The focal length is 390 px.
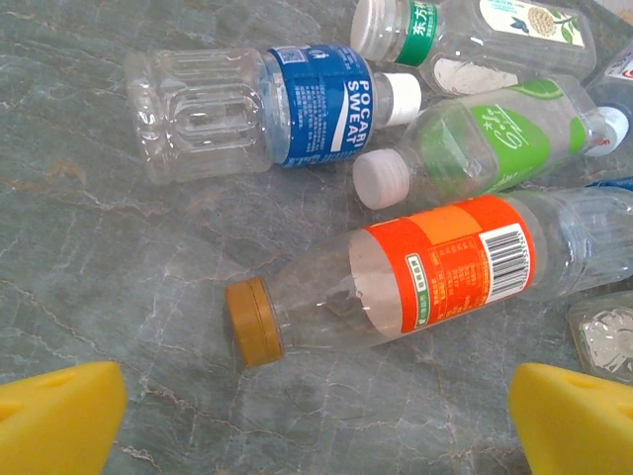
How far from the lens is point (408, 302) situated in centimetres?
17.2

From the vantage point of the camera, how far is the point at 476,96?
226 mm

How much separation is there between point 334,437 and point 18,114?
0.24 meters

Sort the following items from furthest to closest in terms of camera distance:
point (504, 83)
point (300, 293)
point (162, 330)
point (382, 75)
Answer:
point (504, 83) → point (382, 75) → point (162, 330) → point (300, 293)

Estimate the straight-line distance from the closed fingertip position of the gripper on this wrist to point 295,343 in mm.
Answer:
83

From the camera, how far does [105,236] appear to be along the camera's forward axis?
0.667 feet

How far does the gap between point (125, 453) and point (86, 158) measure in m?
0.15

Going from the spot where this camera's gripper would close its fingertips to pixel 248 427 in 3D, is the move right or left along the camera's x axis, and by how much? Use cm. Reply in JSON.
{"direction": "left", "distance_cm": 3.2}

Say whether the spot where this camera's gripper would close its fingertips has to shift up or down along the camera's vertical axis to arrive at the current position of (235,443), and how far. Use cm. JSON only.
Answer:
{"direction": "down", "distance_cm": 6.4}

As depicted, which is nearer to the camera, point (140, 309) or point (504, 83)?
point (140, 309)

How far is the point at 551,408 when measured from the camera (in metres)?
0.08

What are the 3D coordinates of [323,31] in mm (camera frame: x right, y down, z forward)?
(9, -154, 287)

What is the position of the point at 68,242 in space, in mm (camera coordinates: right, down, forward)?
(-125, 2, 198)

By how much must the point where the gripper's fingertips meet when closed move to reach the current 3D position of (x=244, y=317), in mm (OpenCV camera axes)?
(-29, -1, 71)

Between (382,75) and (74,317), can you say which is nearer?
(74,317)

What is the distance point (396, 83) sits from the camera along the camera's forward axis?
0.22 meters

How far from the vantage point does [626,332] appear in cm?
21.7

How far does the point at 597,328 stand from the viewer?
0.23 m

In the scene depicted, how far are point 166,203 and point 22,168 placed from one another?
76mm

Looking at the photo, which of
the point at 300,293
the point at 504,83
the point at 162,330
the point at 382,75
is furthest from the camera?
the point at 504,83

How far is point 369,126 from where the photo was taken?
0.677ft

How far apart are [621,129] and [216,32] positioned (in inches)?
11.33

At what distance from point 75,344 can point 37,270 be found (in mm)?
42

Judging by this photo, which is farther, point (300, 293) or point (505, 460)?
point (505, 460)

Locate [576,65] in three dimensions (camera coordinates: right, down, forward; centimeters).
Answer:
(17.6, -11.5, 25.7)

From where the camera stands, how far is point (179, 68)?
17.5cm

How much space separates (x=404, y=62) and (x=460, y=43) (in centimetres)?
3.7
